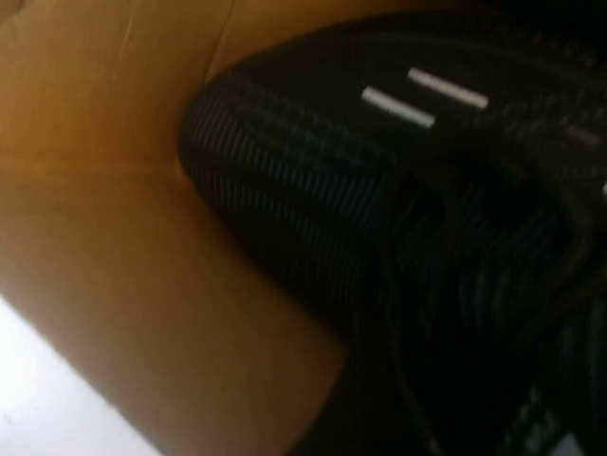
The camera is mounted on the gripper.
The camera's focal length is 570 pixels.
The range from the camera to the surface at (x=85, y=214) is 190 mm.
The z-distance from the camera to the surface at (x=146, y=347) is 147 mm.
The vector from the box wall located at (x=113, y=85) to the surface at (x=43, y=114) has a length of 29 mm.
The box wall located at (x=113, y=85) is at a depth of 209 mm.
The surface at (x=116, y=337) is at a depth of 146 mm.
Of the two, the surface at (x=43, y=114) and the surface at (x=127, y=164), the farther is the surface at (x=127, y=164).
The 3D distance between the surface at (x=127, y=164) and the surface at (x=85, y=214) comes to 48 mm.
Relative to the camera, the surface at (x=139, y=104) sits at a depth of 224 mm.
